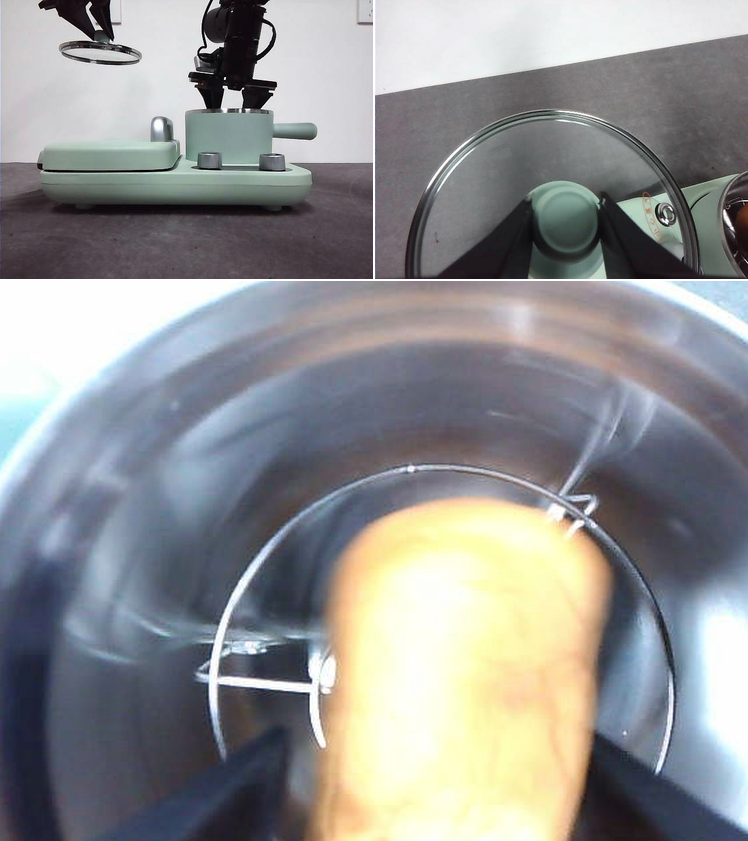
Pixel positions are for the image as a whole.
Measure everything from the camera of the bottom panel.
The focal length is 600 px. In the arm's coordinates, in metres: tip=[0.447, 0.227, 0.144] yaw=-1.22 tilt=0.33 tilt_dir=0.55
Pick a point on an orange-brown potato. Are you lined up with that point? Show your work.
Orange-brown potato: at (458, 709)
Where the gripper would land: (432, 743)
Error right in the picture ≈ 0.005 m
Error up in the picture ≈ 0.014 m
Picture right, in the arm's axes = (cos(yaw), sin(yaw)) = (cos(-1.22), sin(-1.22)) = (0.344, -0.939)
Picture up, in the arm's axes = (-sin(yaw), cos(yaw)) = (0.939, 0.344)
Move = error right · picture right + error up · picture up = 0.005 · (0.344, -0.939) + 0.014 · (0.939, 0.344) = (0.015, 0.000) m
New position = tip + move = (0.447, 0.227) + (0.015, 0.000) = (0.462, 0.227) m
Length of the move = √(0.015² + 0.000²) = 0.015 m
Lined up (within 0.02 m)? 0.015 < 0.02, so yes
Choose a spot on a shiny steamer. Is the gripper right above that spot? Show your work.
Shiny steamer: at (739, 547)
Where the gripper would land: (432, 743)
Error right in the picture ≈ 0.065 m
Error up in the picture ≈ 0.040 m
Picture right, in the arm's axes = (cos(yaw), sin(yaw)) = (cos(-1.22), sin(-1.22)) = (0.344, -0.939)
Picture up, in the arm's axes = (-sin(yaw), cos(yaw)) = (0.939, 0.344)
Move = error right · picture right + error up · picture up = 0.065 · (0.344, -0.939) + 0.040 · (0.939, 0.344) = (0.060, -0.047) m
New position = tip + move = (0.447, 0.227) + (0.060, -0.047) = (0.507, 0.180) m
Length of the move = √(0.060² + (-0.047)²) = 0.076 m
Lined up (within 0.02 m)? 0.076 ≥ 0.02, so no
